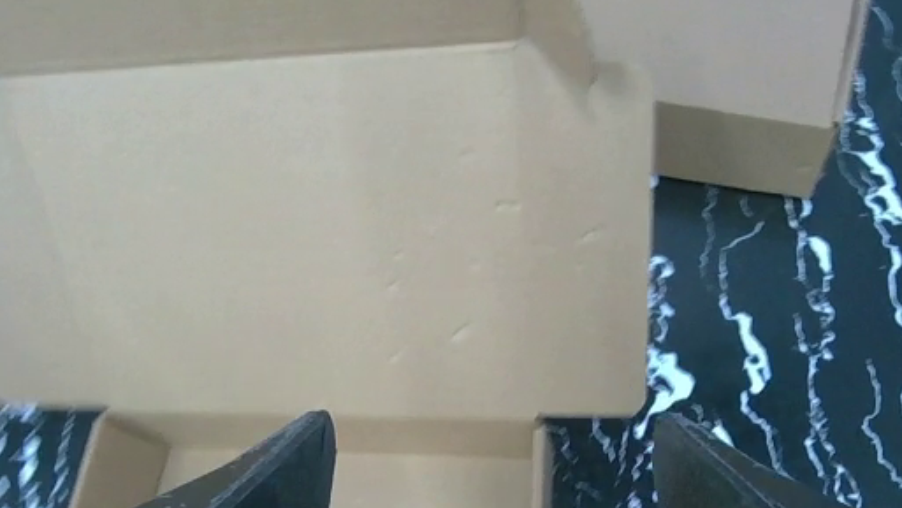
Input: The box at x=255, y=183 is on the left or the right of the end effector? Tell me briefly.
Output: Confirmed: left.
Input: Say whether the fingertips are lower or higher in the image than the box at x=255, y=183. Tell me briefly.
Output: In the image, the fingertips appear lower than the box at x=255, y=183.
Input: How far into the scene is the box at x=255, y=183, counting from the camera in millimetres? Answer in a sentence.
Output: That's 324 mm.
